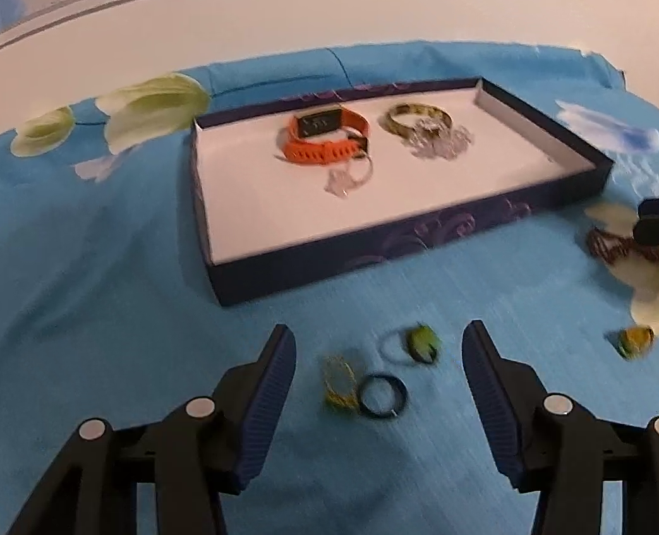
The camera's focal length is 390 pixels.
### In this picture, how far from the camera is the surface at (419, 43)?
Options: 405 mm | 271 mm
405 mm

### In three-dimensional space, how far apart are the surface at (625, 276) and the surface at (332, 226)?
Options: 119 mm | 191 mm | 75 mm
191 mm

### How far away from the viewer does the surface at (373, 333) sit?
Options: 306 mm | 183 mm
183 mm

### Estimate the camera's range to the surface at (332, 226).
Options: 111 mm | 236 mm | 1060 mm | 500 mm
236 mm

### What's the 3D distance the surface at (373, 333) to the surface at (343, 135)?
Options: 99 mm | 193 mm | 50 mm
193 mm

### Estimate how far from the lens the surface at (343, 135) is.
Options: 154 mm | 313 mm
313 mm

